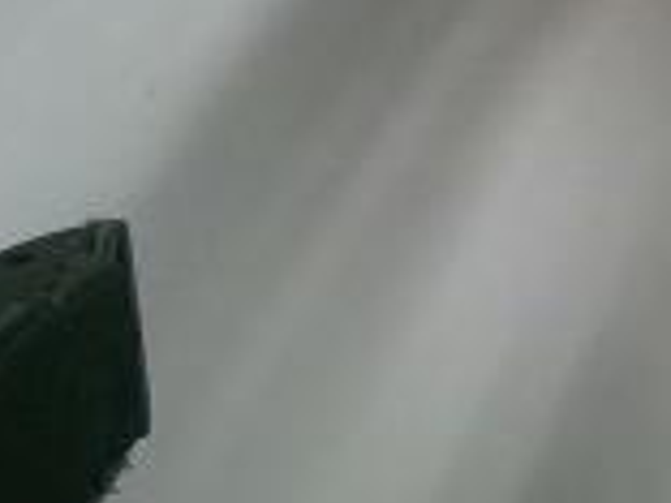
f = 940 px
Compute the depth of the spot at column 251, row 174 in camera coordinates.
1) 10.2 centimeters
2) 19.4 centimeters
2
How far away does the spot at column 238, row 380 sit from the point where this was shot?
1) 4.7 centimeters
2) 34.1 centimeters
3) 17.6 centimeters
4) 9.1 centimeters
3
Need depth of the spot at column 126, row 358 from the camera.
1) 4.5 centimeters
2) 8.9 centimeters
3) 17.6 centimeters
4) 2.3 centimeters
2
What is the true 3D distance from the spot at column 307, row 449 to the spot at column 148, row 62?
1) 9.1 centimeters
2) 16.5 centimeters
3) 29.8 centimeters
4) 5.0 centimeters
1
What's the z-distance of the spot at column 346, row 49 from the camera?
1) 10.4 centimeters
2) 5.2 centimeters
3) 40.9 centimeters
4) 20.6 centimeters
4
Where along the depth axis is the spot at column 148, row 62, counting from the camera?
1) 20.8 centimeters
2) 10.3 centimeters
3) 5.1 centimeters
1
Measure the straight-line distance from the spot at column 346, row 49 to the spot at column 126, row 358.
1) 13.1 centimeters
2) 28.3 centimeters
1
